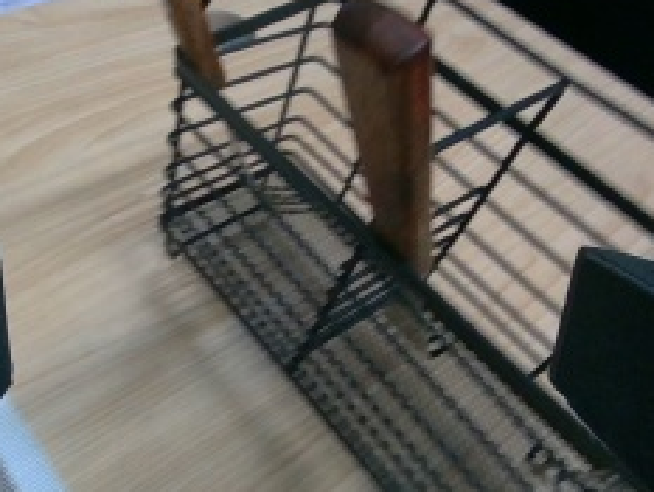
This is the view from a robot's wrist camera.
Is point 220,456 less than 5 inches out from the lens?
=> no
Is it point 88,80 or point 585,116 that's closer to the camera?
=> point 88,80
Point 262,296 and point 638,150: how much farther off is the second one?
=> 6.8 inches
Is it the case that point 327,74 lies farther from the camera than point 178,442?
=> yes
